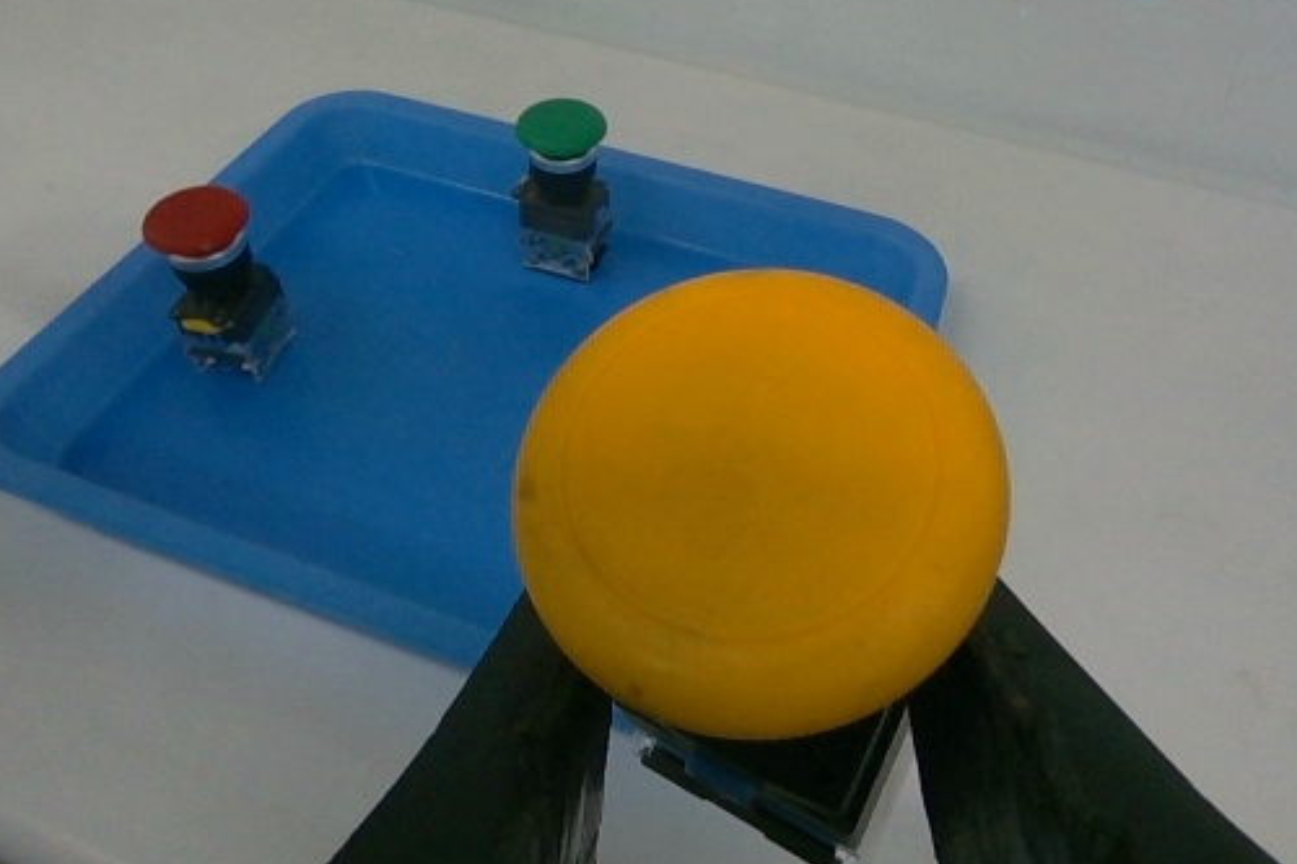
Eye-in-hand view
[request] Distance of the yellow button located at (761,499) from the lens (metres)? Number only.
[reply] 0.070
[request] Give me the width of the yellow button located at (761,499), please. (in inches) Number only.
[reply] 1.4
